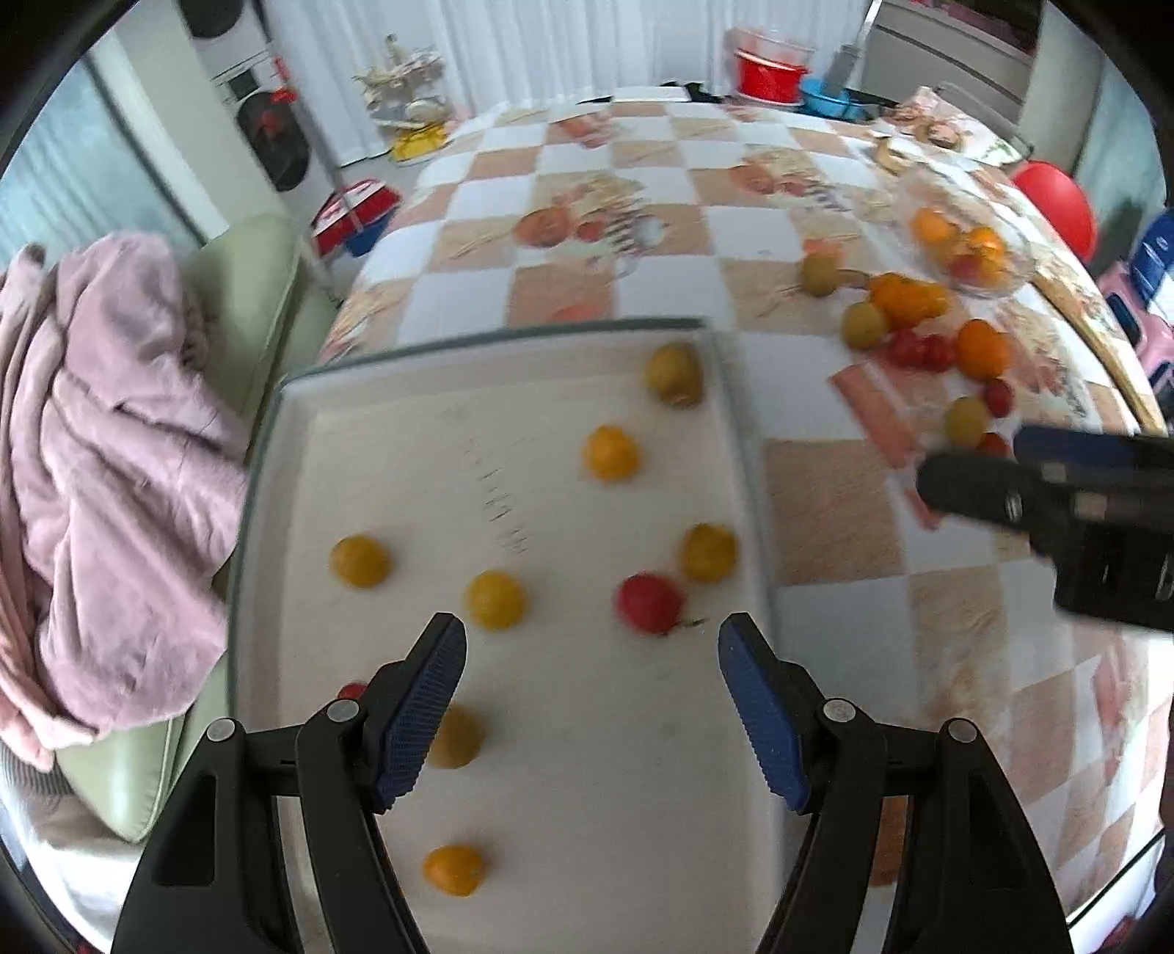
> Is the red cherry tomato at (650, 601) less than 1 centimeter wide?
Nope
> Moving the red cherry tomato at (650, 601) horizontally to reach the brownish round fruit at (360, 561): right or left?
Left
